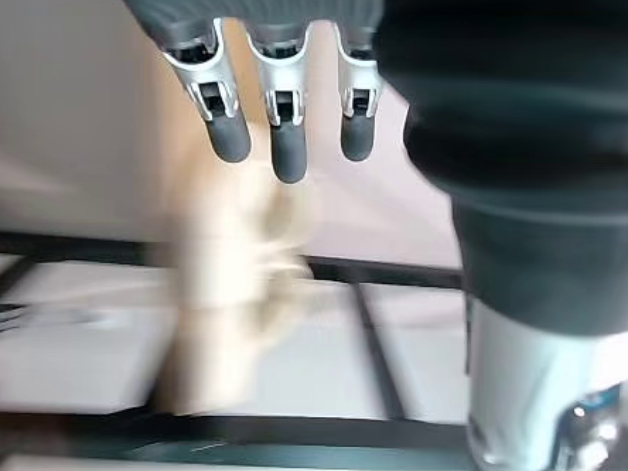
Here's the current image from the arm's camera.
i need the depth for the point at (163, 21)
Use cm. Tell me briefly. From where the picture was taken, the point at (163, 21) is about 7.8 centimetres away.
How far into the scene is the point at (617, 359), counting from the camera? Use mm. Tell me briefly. The point at (617, 359) lies at roughly 65 millimetres from the camera.
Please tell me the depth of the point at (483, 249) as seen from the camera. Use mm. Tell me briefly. The depth of the point at (483, 249) is 64 millimetres.
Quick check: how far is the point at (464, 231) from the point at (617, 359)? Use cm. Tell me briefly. The distance from the point at (464, 231) to the point at (617, 359) is 3.1 centimetres.
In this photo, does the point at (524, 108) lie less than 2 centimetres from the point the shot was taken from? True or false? false
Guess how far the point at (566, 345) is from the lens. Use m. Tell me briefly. Along the camera's viewing axis, the point at (566, 345) is 0.065 metres out.
